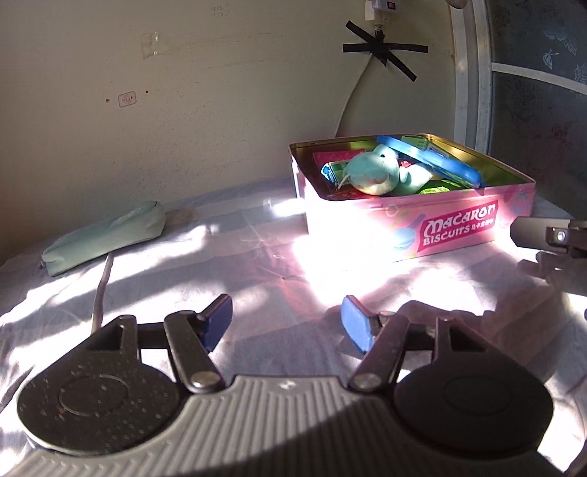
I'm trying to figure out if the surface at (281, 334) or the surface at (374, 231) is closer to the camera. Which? the surface at (281, 334)
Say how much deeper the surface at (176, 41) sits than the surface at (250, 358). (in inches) 6.3in
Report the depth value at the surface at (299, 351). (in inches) 7.4in
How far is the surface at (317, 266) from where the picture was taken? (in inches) 10.6in
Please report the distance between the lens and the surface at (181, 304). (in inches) 9.4in
